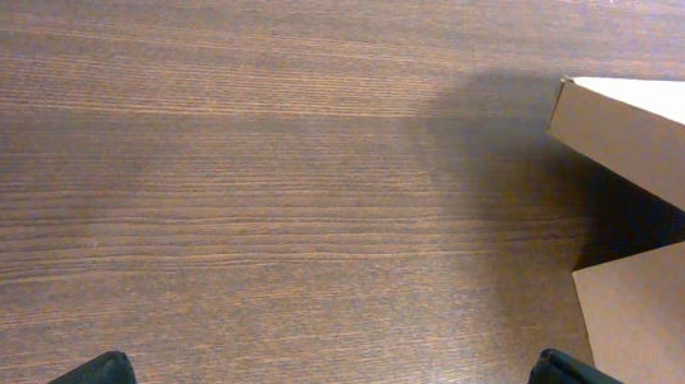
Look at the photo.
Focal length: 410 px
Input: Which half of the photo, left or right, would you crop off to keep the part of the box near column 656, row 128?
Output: left
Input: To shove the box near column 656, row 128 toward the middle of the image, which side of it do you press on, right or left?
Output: right
